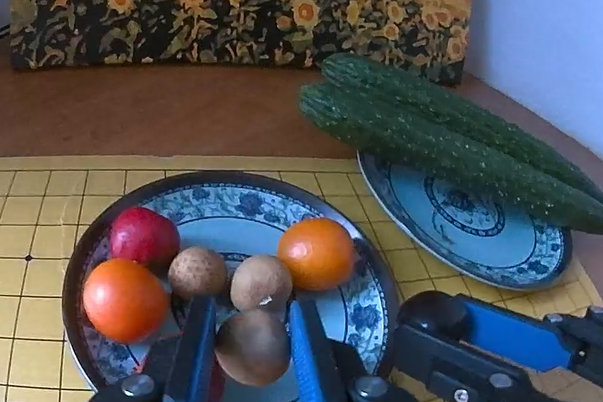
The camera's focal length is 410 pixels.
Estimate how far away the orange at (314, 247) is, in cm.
18.5
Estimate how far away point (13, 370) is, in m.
0.140
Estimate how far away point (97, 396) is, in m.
0.073
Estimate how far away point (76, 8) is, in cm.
30.9
